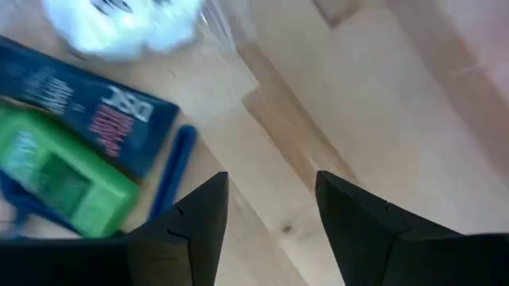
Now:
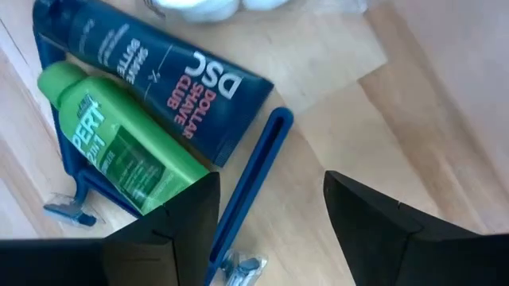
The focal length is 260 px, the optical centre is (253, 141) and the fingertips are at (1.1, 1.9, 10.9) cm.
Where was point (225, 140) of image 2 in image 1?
[146, 154]
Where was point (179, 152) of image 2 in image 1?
[106, 169]
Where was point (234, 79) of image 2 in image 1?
[147, 105]
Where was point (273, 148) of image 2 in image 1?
[182, 157]
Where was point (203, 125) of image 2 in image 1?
[124, 144]
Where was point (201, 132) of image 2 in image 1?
[124, 150]
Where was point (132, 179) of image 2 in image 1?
[63, 195]
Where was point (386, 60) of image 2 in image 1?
[258, 84]
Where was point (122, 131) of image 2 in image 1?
[53, 156]
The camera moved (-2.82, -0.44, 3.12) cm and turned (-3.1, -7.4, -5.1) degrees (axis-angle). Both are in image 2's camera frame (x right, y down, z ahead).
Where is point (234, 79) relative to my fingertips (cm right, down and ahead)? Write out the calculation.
In image 1: (147, 105)
Lens distortion: small
Corrected for the turn = (147, 105) rotated by (3.1, 7.4, 5.1) degrees = (188, 85)
Parallax in x = 188 - 234 = -46 px
Pixels from centre = 188 - 253 = -65 px
Depth = (focal length * move right - pixels from centre * move ahead) / parallax = (260 * (-2.82) - (-65) * 3.12) / (-46) = (-733.2 - (-202.8)) / (-46) = -530.4 / (-46) = 11.5 cm
Right of the camera = (x - centre x) * depth / focal length = (234 - 253) * 11.5 / 260 = -0.8 cm
Down from the camera = (y - centre y) * depth / focal length = (79 - 141) * 11.5 / 260 = -2.7 cm
From the fingertips = (right, down, depth) - fingertips = (-0.8, -2.7, 11.5) - (1.1, 1.9, 10.9) = (-1.9, -4.6, 0.6) cm
Would the fingertips close on that exact spot? no
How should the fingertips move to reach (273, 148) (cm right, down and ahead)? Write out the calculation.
In image 1: (182, 157)
Lens distortion: small
Corrected for the turn = (182, 157) rotated by (3.1, 7.4, 5.1) degrees = (217, 138)
Parallax in x = 217 - 273 = -56 px
Pixels from centre = 217 - 253 = -36 px
Depth = (focal length * move right - pixels from centre * move ahead) / parallax = (260 * (-2.82) - (-36) * 3.12) / (-56) = (-733.2 - (-112.32)) / (-56) = -620.88 / (-56) = 11.1 cm
Right of the camera = (x - centre x) * depth / focal length = (273 - 253) * 11.1 / 260 = 0.9 cm
Down from the camera = (y - centre y) * depth / focal length = (148 - 141) * 11.1 / 260 = 0.3 cm
From the fingertips = (right, down, depth) - fingertips = (0.9, 0.3, 11.1) - (1.1, 1.9, 10.9) = (-0.2, -1.6, 0.2) cm
Would the fingertips close on that exact spot? maybe
